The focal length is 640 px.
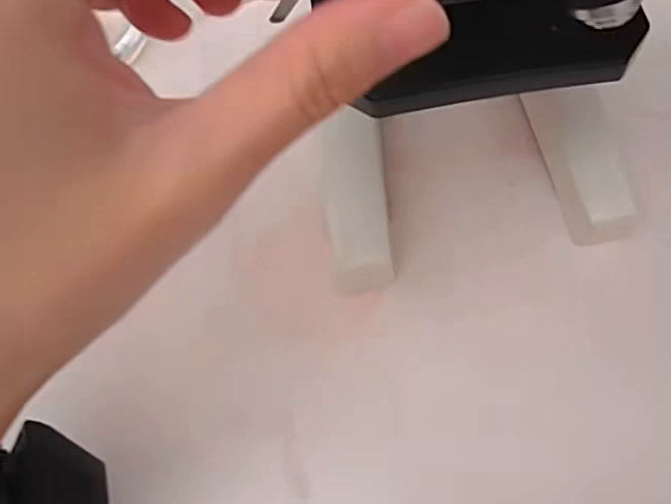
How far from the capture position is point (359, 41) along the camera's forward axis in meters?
0.099

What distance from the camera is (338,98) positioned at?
0.103 m

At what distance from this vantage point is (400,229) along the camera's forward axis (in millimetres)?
237

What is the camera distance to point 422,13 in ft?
0.328
